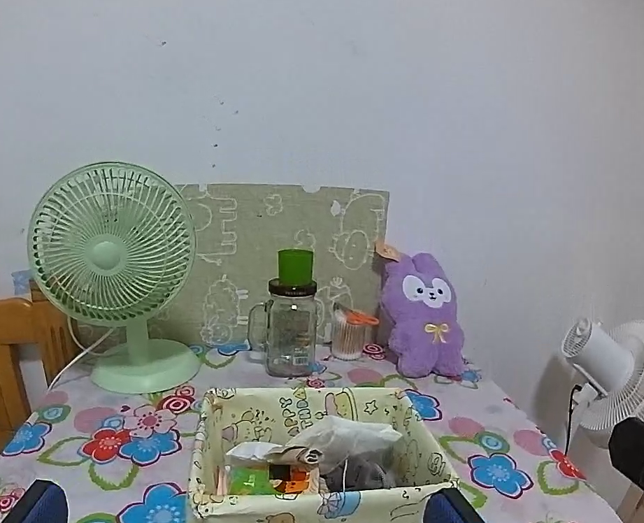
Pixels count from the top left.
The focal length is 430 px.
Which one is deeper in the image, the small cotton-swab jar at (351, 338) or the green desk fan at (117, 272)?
the small cotton-swab jar

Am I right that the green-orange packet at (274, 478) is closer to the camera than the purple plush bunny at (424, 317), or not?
yes

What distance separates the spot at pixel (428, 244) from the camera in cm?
79.7 cm

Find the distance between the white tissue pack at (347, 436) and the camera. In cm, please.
33.4 cm

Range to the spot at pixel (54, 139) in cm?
62.4 cm

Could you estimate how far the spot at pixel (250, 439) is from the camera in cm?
38.6 cm

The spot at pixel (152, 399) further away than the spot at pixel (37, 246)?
yes

